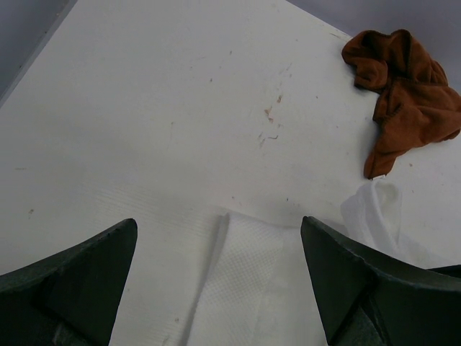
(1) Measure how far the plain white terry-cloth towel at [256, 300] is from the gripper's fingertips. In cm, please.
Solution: About 22.3cm
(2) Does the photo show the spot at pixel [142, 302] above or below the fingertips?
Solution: Below
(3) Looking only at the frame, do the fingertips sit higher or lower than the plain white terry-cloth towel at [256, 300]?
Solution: Higher
